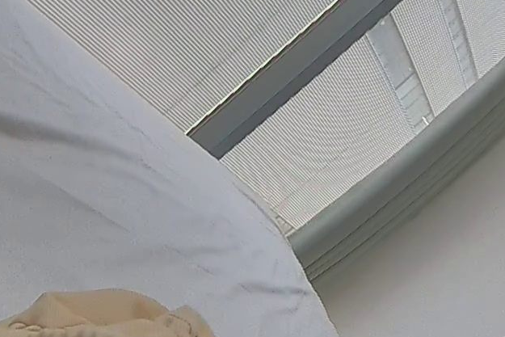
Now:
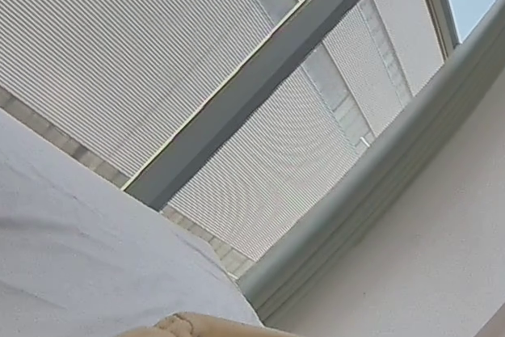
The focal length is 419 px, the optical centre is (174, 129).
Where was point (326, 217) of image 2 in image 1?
[384, 186]
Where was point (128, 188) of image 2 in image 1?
[188, 134]
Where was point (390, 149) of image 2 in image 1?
[458, 123]
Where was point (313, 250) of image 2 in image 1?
[368, 218]
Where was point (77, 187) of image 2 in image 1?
[143, 123]
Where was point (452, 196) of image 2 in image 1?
out of view
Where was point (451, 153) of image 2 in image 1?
out of view
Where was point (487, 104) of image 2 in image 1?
out of view
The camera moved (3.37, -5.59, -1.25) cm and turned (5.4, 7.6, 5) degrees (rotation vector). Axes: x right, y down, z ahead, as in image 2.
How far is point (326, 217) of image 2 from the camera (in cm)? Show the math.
In image 1: (384, 186)
Lens distortion: too large to triangulate
Depth by eye ≈ 186.1 cm
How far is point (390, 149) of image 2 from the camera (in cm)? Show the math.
In image 1: (458, 123)
Lens distortion: too large to triangulate
Depth by eye ≈ 185.4 cm
